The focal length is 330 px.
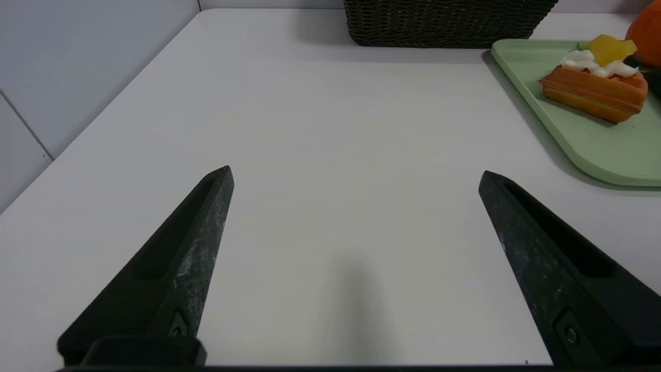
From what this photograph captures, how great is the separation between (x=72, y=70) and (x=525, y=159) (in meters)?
0.40

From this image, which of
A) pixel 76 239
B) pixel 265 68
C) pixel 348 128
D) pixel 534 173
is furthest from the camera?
pixel 265 68

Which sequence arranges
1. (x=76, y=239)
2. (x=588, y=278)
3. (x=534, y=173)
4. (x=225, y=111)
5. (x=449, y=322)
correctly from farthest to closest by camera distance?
(x=225, y=111), (x=534, y=173), (x=76, y=239), (x=449, y=322), (x=588, y=278)

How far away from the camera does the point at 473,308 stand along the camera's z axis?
0.18 m

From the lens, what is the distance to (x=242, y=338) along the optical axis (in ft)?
0.55

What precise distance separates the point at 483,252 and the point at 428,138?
11.9cm

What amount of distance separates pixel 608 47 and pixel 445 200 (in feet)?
0.74

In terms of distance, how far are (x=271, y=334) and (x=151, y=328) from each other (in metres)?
0.12

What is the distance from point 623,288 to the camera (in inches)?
2.86

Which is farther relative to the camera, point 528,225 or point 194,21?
point 194,21

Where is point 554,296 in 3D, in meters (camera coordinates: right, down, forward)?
(0.056, 0.027, 0.083)

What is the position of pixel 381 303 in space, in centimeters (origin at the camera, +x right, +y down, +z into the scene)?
(2.8, 6.3, 18.1)

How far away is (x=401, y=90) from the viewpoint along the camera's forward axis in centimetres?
35.3

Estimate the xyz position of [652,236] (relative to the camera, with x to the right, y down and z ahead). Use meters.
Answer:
(0.208, 0.031, 0.212)

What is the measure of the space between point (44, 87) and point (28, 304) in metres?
0.18

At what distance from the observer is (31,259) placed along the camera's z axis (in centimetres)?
20.1

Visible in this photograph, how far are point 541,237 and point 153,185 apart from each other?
9.79 inches

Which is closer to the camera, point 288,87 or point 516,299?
point 516,299

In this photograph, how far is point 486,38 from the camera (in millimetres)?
425

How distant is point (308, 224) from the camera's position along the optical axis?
0.22 meters

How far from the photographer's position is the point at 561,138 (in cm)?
27.5

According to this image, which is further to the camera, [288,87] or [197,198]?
[288,87]

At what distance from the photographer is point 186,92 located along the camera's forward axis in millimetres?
351
